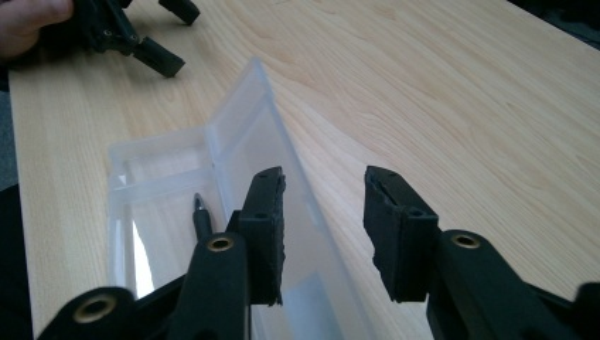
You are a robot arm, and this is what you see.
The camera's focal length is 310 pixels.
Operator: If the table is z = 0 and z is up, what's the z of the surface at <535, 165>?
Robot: It's 0.0 centimetres up.
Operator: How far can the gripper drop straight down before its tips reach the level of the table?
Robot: The drop is 10.7 centimetres.
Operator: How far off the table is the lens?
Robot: It's 20.2 centimetres up.
